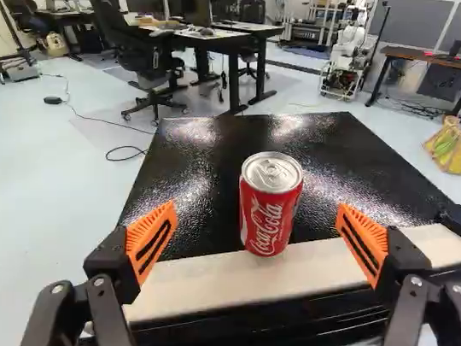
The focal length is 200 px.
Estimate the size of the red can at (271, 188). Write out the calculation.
Real size ≈ 11.0 cm
Opposite edges: (271, 152), (271, 255)
Size in pixels = 255 - 152 = 103 px
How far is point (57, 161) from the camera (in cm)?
151.0
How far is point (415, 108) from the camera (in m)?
2.696
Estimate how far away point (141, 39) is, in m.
1.568
